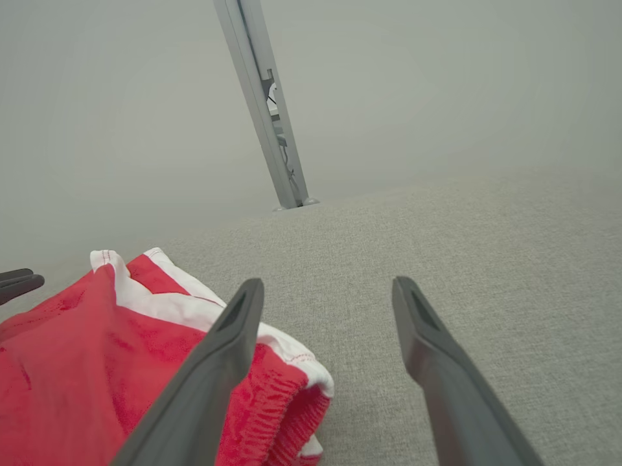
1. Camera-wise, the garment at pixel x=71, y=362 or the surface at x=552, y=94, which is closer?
Of the garment at pixel x=71, y=362 and the surface at x=552, y=94, nearest the camera position is the garment at pixel x=71, y=362.
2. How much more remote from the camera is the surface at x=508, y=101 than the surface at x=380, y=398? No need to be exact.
Relative to the surface at x=380, y=398, the surface at x=508, y=101 is further back by 442 millimeters.
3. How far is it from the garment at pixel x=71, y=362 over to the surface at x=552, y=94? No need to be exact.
Between the garment at pixel x=71, y=362 and the surface at x=552, y=94, the distance is 800 millimeters.
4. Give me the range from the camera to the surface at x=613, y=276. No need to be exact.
The depth of the surface at x=613, y=276 is 203 millimeters.
